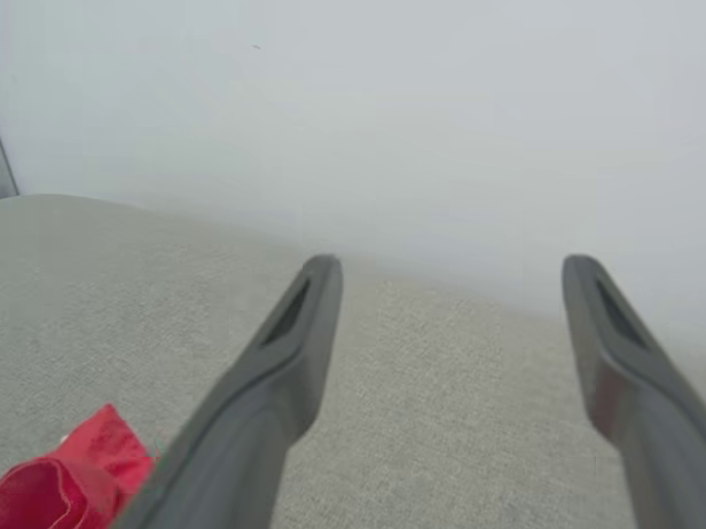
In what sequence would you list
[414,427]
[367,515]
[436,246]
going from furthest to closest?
[436,246], [414,427], [367,515]

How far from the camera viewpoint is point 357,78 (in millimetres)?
609

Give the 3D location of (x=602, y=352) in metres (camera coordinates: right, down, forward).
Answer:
(0.037, 0.013, 0.079)

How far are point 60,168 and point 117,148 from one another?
0.17m

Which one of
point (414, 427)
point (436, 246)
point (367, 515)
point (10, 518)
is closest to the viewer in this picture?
point (10, 518)

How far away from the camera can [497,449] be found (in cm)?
31.4

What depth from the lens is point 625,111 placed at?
1.540 ft

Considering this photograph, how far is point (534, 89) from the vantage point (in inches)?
19.94

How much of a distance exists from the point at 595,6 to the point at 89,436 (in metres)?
0.48

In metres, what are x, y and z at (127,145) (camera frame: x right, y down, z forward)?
(-0.327, -0.176, 0.880)

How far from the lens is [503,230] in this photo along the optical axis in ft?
1.92

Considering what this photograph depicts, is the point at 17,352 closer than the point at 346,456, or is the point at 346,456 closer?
the point at 346,456

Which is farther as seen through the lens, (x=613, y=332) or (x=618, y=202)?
(x=618, y=202)

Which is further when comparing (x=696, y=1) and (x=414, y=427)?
(x=696, y=1)

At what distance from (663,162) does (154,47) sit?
63.9 centimetres

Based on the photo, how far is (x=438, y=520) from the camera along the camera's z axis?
0.915ft

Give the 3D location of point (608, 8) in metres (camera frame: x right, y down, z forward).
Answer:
(0.216, -0.220, 0.443)

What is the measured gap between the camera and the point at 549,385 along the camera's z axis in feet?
1.18

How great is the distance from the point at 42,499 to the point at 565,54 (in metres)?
0.48

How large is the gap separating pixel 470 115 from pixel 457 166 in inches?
2.27

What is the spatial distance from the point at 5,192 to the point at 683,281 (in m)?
1.14

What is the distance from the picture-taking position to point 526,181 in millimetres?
548

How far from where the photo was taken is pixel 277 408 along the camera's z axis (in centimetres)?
8.3
